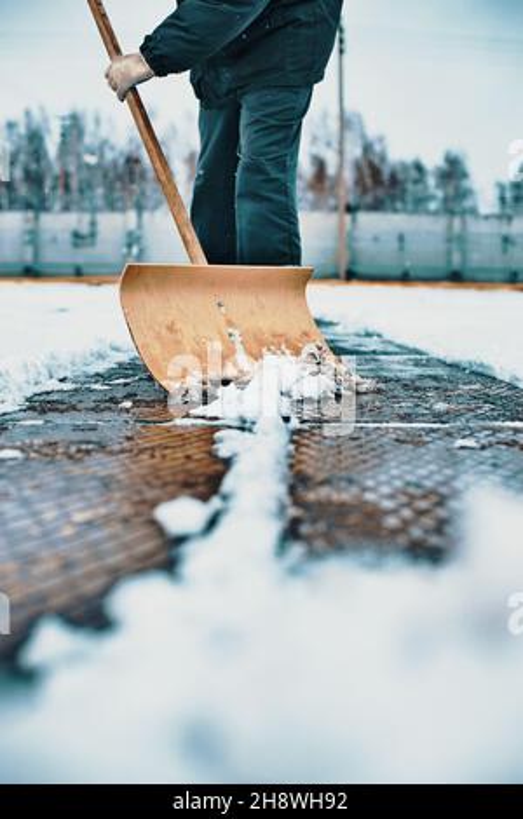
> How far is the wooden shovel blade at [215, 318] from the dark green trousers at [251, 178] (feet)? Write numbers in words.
two feet
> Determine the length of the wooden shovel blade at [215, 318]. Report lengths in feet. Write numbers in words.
two feet
